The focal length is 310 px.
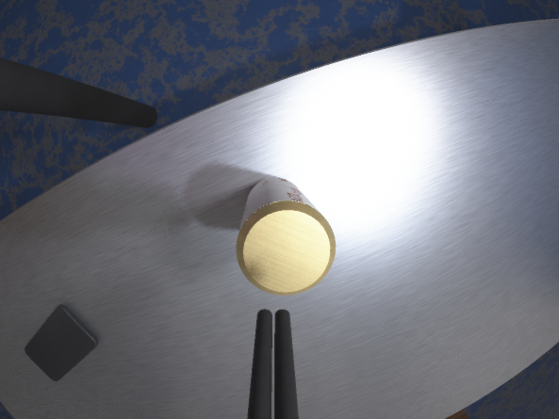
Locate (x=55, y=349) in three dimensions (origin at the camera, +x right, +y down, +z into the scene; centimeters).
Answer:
(-29.3, 18.6, 30.0)

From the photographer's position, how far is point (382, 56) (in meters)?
0.266

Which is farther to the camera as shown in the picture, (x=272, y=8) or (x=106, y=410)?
(x=272, y=8)

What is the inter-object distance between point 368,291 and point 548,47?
0.416 metres

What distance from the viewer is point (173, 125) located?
0.879 feet

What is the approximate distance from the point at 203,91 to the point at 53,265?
0.965 m

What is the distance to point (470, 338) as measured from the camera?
340 mm

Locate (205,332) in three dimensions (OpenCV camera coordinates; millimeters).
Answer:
(-80, 135, 312)

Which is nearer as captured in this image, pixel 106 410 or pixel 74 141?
pixel 106 410

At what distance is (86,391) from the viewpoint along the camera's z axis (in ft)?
1.066

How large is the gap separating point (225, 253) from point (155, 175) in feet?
0.334

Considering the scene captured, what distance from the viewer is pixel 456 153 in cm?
28.9

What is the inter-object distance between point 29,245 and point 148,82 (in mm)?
992

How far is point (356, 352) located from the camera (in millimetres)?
329

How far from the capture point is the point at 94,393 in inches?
12.83

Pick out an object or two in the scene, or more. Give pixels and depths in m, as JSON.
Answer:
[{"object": "phone", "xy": [60, 344], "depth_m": 0.299}, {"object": "can", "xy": [284, 239], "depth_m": 0.156}]

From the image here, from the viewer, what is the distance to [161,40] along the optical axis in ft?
3.428
